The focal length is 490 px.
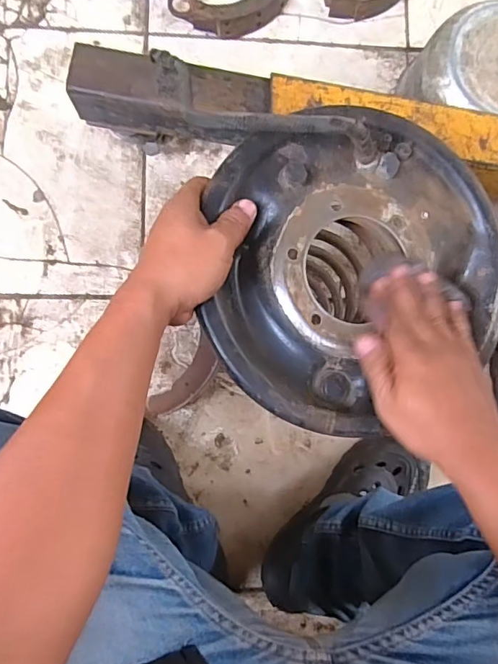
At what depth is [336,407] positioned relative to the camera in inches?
16.01

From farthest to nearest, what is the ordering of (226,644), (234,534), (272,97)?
(234,534)
(272,97)
(226,644)

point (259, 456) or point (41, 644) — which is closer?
point (41, 644)

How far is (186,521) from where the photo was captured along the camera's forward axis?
0.547m

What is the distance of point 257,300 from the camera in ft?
1.335

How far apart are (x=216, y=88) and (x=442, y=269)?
34.1 centimetres

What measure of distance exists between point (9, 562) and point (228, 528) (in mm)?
465

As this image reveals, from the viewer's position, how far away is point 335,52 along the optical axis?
2.496 ft

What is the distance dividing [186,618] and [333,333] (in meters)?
0.236

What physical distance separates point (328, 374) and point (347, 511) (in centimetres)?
20.5

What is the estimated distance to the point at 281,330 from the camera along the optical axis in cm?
40.2

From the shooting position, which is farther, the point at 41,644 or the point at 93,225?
the point at 93,225

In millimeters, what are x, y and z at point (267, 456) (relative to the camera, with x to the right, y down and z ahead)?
(26, 176, 681)

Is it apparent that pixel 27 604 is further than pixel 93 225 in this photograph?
No

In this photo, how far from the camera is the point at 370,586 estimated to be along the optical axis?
1.581 ft

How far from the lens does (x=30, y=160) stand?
2.400 feet

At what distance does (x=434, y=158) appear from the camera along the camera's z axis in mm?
425

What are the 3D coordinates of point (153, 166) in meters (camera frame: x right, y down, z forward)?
(-0.136, -0.238, 0.733)

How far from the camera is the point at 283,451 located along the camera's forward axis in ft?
2.241

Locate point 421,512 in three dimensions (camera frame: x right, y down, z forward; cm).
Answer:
(17.3, 18.2, 47.3)

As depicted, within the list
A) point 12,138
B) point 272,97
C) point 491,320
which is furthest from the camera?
point 12,138

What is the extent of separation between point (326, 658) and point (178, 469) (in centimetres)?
36.2

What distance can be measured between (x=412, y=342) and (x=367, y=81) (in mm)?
557
